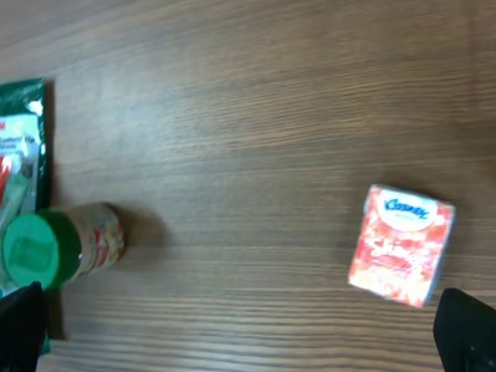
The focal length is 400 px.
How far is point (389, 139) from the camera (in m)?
0.301
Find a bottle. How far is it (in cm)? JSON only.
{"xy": [61, 243], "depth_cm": 31.9}
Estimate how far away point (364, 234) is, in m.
0.285
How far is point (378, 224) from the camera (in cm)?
27.9
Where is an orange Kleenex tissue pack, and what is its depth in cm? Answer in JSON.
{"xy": [407, 227], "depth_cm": 27.1}
